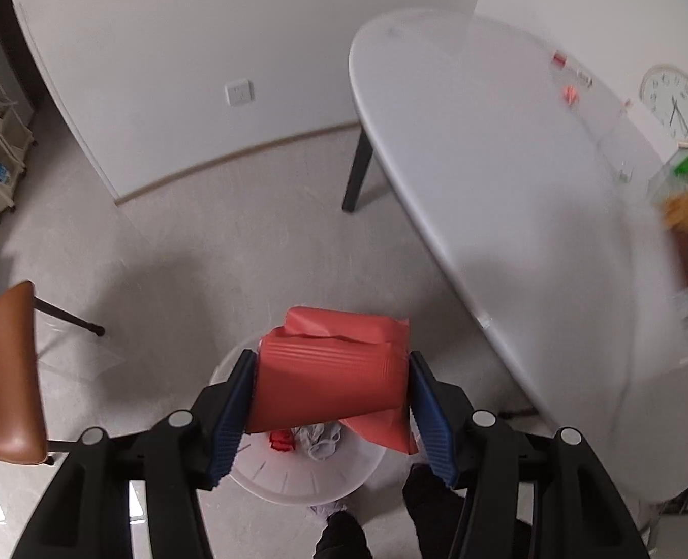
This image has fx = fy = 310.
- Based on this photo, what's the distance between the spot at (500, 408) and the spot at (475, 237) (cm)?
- About 91.9 centimetres.
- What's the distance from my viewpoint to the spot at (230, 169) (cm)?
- Maybe 120.8 centimetres.
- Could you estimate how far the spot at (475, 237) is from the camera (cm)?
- Roughly 24.6 centimetres.
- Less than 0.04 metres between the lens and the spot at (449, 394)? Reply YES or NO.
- NO
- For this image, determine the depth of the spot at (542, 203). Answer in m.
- Looks like 0.279 metres.
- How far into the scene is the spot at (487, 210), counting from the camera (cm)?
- About 26.1 centimetres.
